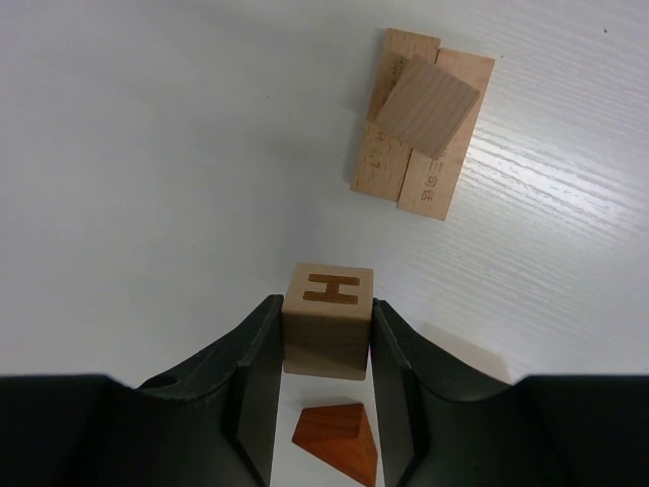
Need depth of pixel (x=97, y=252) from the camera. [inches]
9.9 inches
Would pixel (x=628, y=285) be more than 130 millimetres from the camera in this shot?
yes
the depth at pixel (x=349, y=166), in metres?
0.208 metres
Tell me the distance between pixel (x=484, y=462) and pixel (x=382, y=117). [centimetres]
13.6 centimetres
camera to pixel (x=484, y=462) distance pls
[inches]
1.8 inches
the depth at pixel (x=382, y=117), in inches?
6.2 inches
